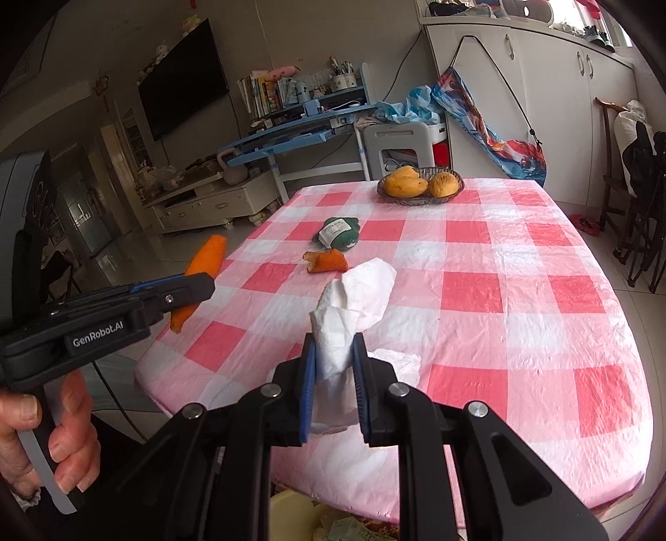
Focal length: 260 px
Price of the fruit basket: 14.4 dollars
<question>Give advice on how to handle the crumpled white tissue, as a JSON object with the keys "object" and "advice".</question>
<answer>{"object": "crumpled white tissue", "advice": "Pinch it gently and lift slowly so that it doesn't tear."}</answer>
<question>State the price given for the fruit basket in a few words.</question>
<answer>14.4 dollars</answer>
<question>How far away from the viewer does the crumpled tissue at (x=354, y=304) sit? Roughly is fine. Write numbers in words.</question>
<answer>one hundred seventeen millimetres</answer>
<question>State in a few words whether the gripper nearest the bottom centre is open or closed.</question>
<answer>Partly open</answer>
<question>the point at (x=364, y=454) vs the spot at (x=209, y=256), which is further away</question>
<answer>the spot at (x=209, y=256)</answer>
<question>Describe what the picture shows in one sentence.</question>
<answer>A black gripper reaches towards crumpled white tissue on a table with a pink and white checked cloth, while a hand-held gripper at the left is next to an orange object and a basket of yellow fruit sits at the far end.</answer>
